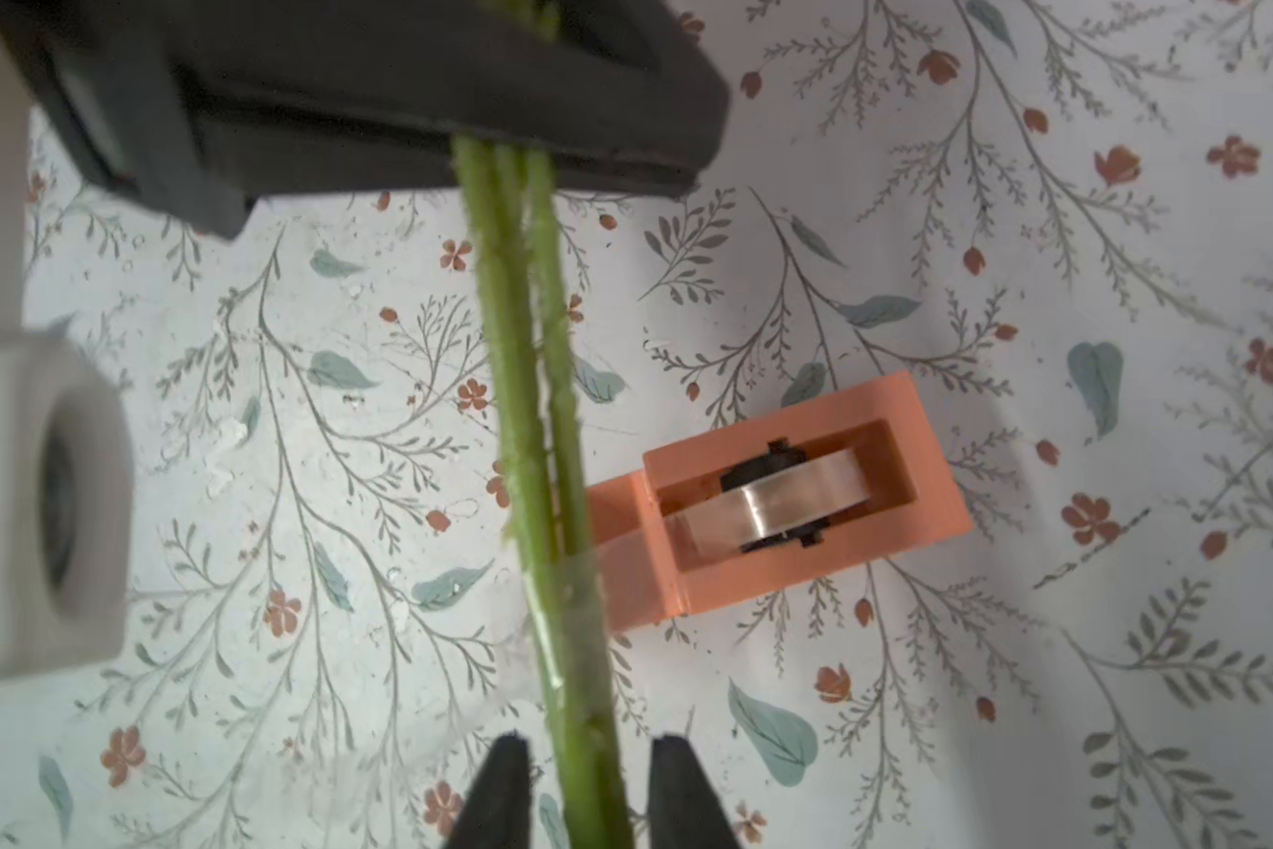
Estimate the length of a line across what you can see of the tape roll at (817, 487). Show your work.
Actual span ≈ 4.8 cm
Edge pixels: (690, 537), (863, 471)
Span in pixels = √((863 − 690)² + (537 − 471)²) = 185 px
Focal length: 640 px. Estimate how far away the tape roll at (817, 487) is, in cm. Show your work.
Distance from the camera = focal length × actual span / span in pixels = 640 × 4.8 / 185 = 16.6 cm
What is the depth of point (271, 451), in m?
0.259
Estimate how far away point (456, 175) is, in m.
0.104
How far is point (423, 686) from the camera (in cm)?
23.0
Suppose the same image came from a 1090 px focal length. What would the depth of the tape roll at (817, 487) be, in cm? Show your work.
Distance from the camera = focal length × actual span / span in pixels = 1090 × 4.8 / 185 = 28.3 cm
